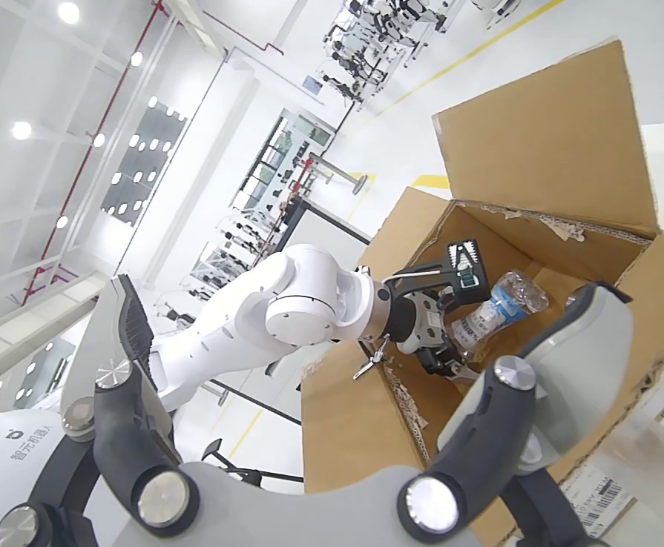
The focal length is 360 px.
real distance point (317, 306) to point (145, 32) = 5.68 m
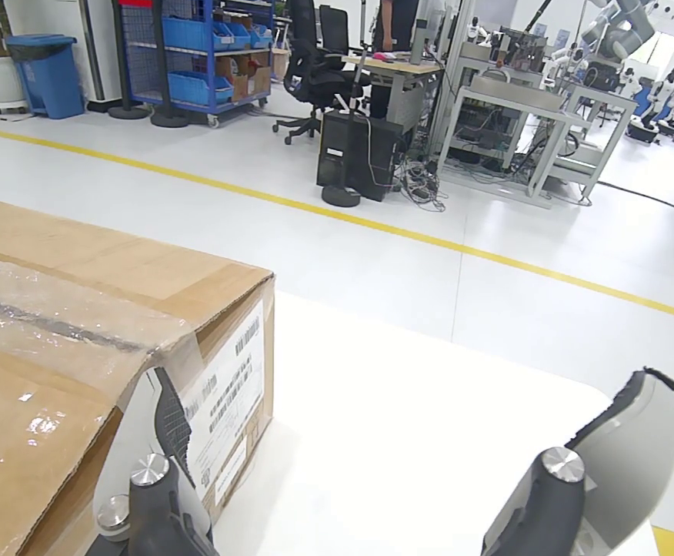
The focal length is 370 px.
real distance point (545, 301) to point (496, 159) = 1.92 m
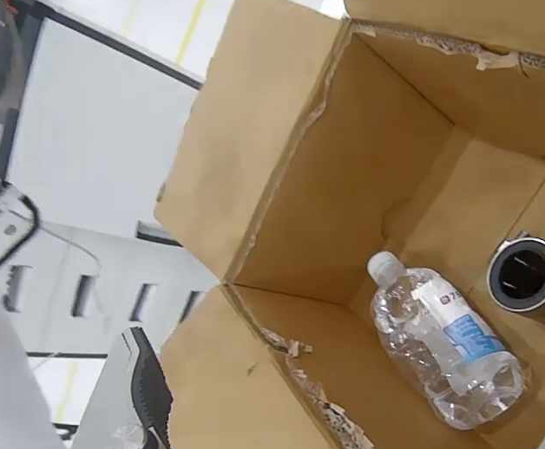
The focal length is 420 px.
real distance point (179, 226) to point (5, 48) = 0.22 m
